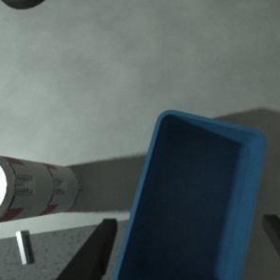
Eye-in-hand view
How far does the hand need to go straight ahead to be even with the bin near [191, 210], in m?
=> 0.165m
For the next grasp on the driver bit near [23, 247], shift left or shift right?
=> Left
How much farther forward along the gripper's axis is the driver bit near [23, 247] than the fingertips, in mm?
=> 167mm
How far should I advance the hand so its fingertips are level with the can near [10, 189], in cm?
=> 7.5cm
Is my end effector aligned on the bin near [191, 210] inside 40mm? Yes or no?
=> No
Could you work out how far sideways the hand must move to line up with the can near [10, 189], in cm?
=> Left: 12.6cm
